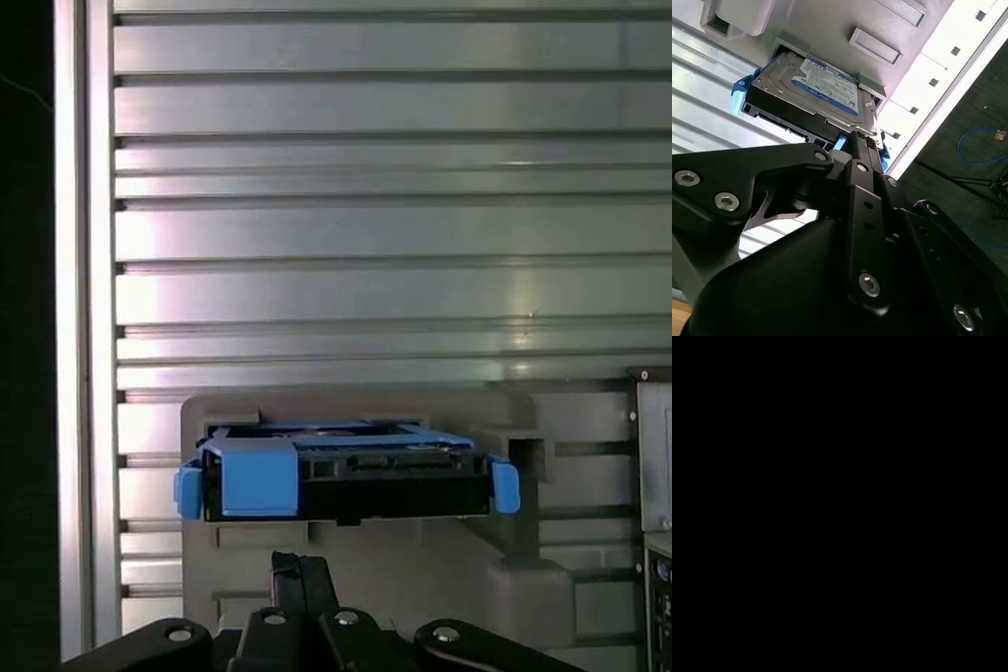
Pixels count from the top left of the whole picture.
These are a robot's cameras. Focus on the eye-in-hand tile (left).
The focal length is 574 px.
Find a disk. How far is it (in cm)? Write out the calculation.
Pixel: (339, 479)
Edges: (180, 469), (517, 472)
Size in the image = sqrt((517 - 180)**2 + (472 - 469)**2) = 337 px
Real size ~ 11.4 cm
Distance from the camera = focal length * real size / size in the image = 574 * 11.4 / 337 = 19.4 cm
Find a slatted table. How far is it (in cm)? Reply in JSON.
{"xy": [381, 217], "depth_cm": 35.9}
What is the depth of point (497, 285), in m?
0.359
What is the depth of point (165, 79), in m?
0.361
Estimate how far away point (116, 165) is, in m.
0.358
